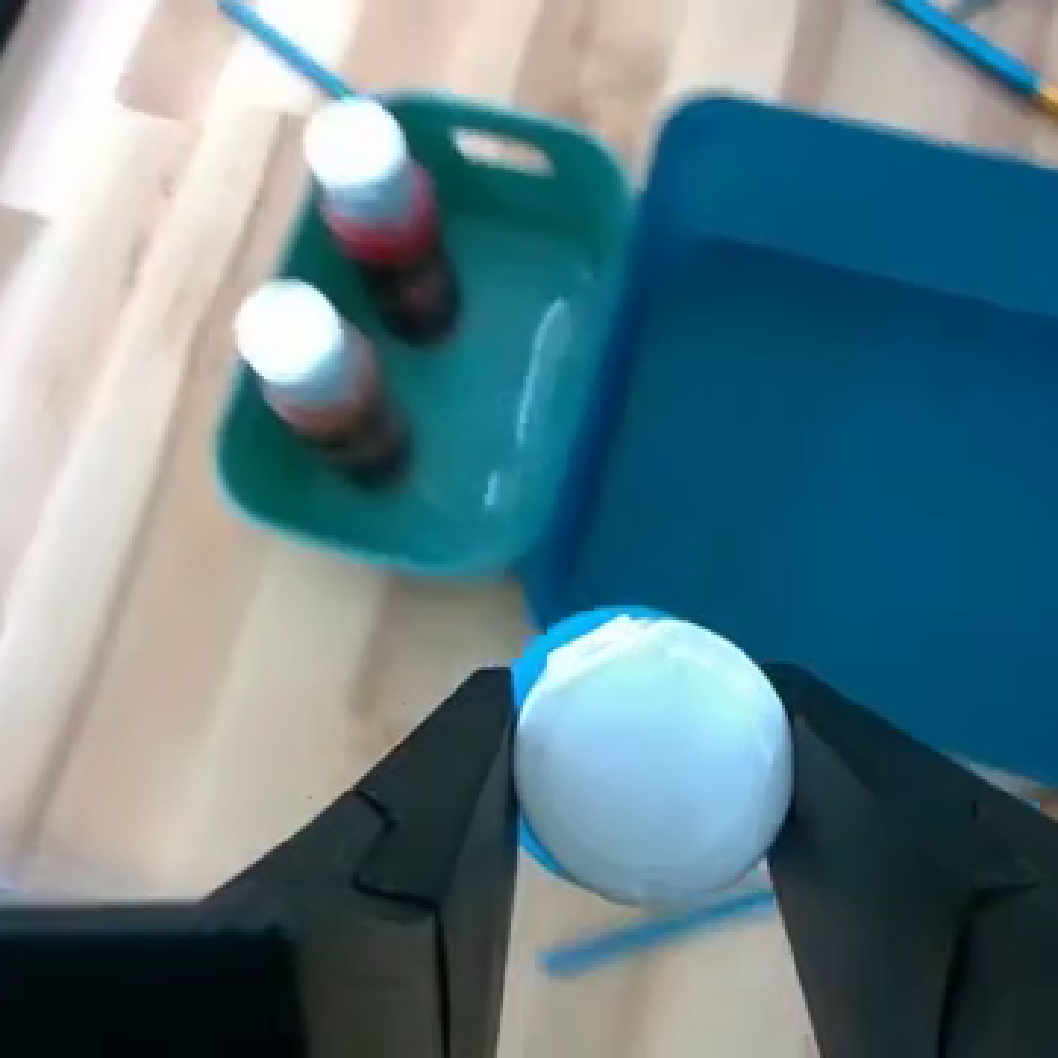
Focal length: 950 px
Check whether the red bottle seen at (380, 210) measures more than 7 centimeters from side to side. Reply YES or NO.
=> NO
Need the closer of the small green tray and the red bottle seen at (380, 210) to the camera.
=> The red bottle is closer.
how far is the small green tray seen at (492, 386) from the red bottle seen at (380, 210) in real life
I need it in cm. Roughly is fine.
=> I'd say 9 centimeters.
